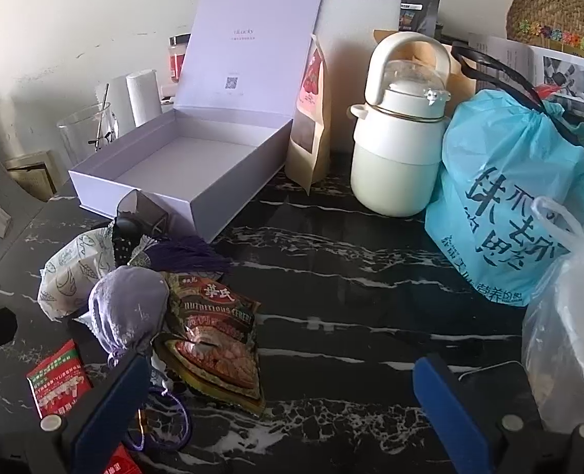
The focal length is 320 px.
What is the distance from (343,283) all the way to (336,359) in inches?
2.91

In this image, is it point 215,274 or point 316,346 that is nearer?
point 316,346

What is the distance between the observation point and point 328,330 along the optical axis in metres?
0.24

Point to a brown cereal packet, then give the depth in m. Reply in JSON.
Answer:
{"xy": [217, 343], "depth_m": 0.178}

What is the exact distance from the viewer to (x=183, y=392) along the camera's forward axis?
194 millimetres

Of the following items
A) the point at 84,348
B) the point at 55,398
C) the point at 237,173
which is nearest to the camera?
the point at 55,398

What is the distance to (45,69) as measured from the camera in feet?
1.97

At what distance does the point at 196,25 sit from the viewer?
44.0cm

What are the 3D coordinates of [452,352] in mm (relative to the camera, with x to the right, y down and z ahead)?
(130, 90, 218)

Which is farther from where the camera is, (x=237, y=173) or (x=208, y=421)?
(x=237, y=173)

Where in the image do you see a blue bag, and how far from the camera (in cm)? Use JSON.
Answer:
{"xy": [525, 200], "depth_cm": 18.5}

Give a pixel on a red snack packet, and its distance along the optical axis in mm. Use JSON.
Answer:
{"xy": [60, 382], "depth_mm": 175}

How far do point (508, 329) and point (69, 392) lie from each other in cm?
37.3

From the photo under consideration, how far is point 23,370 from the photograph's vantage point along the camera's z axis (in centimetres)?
18.6

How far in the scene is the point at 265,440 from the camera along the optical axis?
0.17m

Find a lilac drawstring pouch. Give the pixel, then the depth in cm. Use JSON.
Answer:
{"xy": [130, 313], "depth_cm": 17.2}

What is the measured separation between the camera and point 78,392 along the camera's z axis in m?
0.17

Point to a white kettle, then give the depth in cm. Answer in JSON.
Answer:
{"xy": [402, 149], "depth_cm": 28.0}

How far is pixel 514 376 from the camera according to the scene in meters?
0.19

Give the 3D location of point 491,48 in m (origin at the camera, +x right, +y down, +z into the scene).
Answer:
(0.323, -0.312, 0.365)

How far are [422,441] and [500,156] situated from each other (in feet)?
0.70

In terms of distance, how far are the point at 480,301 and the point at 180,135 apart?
1.648ft
